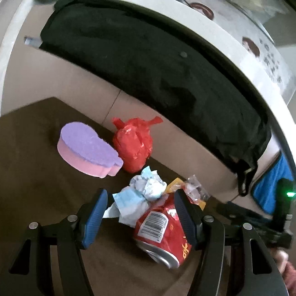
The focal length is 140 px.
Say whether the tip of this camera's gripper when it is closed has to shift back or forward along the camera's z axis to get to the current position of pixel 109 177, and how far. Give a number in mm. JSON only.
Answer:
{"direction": "forward", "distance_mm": 80}

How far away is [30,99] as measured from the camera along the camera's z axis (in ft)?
0.996

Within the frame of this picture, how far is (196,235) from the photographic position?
6.4cm

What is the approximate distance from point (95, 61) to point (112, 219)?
0.956 ft

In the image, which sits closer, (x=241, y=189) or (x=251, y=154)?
(x=251, y=154)

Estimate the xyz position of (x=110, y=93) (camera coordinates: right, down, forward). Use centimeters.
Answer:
(-8.1, -11.9, 28.5)

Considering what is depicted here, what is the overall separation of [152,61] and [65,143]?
0.679 feet

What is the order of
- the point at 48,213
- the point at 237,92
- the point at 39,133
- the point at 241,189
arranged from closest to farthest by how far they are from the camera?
the point at 48,213 → the point at 39,133 → the point at 237,92 → the point at 241,189

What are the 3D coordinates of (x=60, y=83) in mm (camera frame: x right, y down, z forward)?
(-221, -168, 281)

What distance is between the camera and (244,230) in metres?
0.058

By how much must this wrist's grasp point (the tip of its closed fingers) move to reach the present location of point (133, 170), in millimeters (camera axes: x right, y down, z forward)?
(-16, -4, 99)

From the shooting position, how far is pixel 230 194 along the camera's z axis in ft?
1.182

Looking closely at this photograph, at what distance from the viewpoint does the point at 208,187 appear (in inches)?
14.02

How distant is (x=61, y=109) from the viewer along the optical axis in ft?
0.867

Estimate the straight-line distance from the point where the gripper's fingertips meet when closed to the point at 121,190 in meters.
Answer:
0.068

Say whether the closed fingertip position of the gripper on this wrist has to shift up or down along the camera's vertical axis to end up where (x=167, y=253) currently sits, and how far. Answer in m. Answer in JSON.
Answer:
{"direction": "down", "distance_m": 0.059}

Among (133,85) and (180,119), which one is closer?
(133,85)

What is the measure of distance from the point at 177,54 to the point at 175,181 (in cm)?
26.9

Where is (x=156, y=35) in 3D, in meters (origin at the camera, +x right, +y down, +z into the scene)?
(0.021, -0.223, 0.210)

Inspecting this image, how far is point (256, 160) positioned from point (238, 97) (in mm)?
163

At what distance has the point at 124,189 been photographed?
19.0 centimetres

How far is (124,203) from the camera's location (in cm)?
16.7

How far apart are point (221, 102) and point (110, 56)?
245 mm

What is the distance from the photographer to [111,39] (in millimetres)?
217

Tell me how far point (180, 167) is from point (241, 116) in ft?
0.642

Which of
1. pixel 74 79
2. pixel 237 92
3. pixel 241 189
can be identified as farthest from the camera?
pixel 241 189

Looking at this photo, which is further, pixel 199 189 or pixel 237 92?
pixel 199 189
